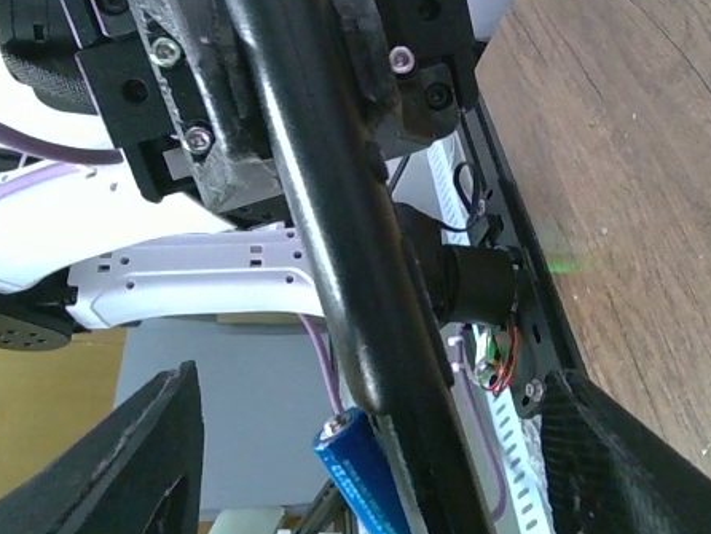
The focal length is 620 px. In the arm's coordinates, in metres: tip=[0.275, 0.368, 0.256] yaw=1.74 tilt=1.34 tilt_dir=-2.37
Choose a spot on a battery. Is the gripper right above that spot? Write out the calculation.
Battery: pixel (359, 477)
Going straight down, the gripper lands at: (397, 406)
Error right in the picture ≈ -0.008 m
Error up in the picture ≈ -0.010 m
Picture right, in the arm's axes = (cos(yaw), sin(yaw)) = (cos(1.74), sin(1.74)) = (-0.168, 0.986)
Picture up, in the arm's axes = (-sin(yaw), cos(yaw)) = (-0.986, -0.168)
Move = error right · picture right + error up · picture up = -0.008 · (-0.168, 0.986) + (-0.010) · (-0.986, -0.168) = (0.011, -0.006) m
Goal = tip + move = (0.275, 0.368) + (0.011, -0.006) = (0.286, 0.362) m
Distance to move = √(0.011² + (-0.006)²) = 0.013 m
Lined up (within 0.02 m)? 0.013 < 0.02, so yes
